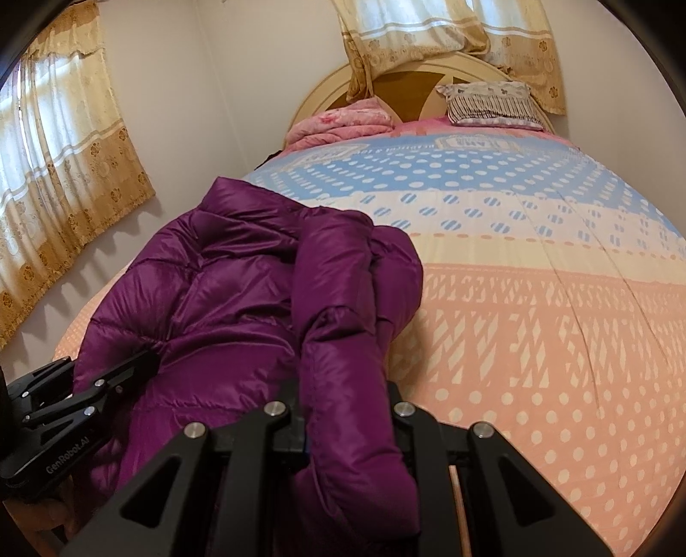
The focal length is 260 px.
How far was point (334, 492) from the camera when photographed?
0.178 feet

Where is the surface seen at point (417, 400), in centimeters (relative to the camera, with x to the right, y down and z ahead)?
(5.8, 7.5, 16.6)

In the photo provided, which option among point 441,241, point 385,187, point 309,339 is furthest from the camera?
point 385,187

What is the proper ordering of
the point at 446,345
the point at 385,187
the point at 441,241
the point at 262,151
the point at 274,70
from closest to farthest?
the point at 446,345
the point at 441,241
the point at 385,187
the point at 274,70
the point at 262,151

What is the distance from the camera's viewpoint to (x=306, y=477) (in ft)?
0.209

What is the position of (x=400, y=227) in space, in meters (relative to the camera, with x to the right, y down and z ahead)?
(0.092, -0.092, 0.352)

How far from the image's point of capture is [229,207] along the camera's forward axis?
0.166 meters

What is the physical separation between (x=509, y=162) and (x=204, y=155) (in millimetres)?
2013

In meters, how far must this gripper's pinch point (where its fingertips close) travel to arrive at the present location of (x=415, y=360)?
0.089

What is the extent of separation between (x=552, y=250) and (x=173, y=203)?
78.16 inches

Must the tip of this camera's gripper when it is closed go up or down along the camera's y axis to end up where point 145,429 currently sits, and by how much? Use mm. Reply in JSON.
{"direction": "down", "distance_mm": 36}

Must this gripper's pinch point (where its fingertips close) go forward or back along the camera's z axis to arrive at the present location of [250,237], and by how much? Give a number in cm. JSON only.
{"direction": "forward", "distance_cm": 3.4}

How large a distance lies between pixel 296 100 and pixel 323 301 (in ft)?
6.662

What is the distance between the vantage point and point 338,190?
0.523 m

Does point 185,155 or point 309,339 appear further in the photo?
point 185,155

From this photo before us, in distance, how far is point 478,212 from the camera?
337mm

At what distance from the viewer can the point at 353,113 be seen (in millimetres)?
1122

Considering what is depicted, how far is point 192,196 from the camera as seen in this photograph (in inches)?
65.56

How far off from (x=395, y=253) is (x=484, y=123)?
1.365 metres

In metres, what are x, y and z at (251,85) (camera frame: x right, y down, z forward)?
(-0.657, -1.636, 1.527)

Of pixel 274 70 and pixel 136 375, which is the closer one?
pixel 136 375

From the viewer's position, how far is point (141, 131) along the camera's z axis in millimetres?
1134

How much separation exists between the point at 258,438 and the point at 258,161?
92.72 inches

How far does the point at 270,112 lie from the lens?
1.662m

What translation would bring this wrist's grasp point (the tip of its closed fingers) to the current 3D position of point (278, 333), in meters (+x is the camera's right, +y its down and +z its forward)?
(-0.029, -0.016, 0.001)

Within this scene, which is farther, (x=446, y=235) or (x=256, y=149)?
(x=256, y=149)

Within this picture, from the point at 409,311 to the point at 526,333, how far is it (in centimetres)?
12.7
